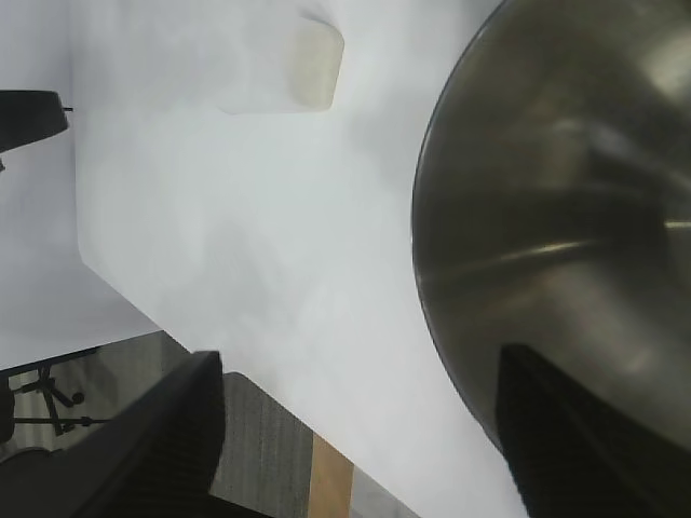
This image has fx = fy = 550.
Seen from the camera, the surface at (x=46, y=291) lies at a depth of 0.810 m.
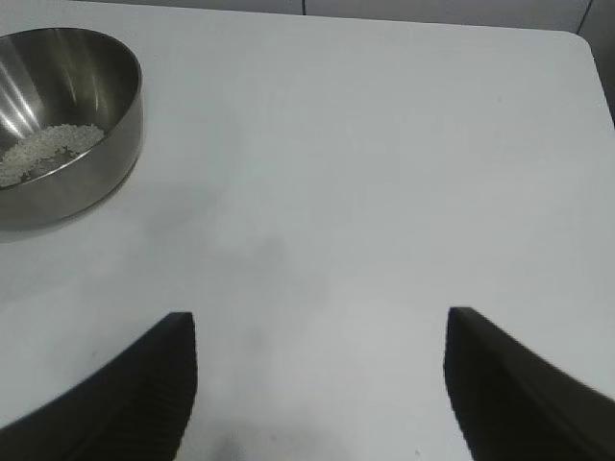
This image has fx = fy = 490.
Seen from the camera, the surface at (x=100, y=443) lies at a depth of 0.071 m.
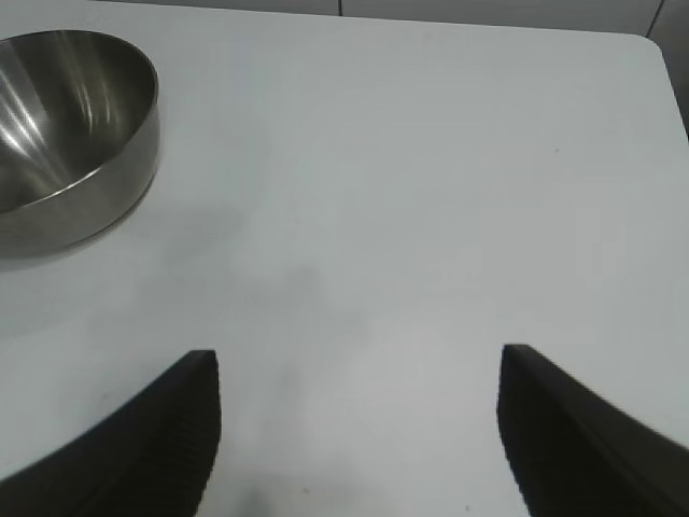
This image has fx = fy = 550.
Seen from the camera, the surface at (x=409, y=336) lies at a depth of 0.364 m.
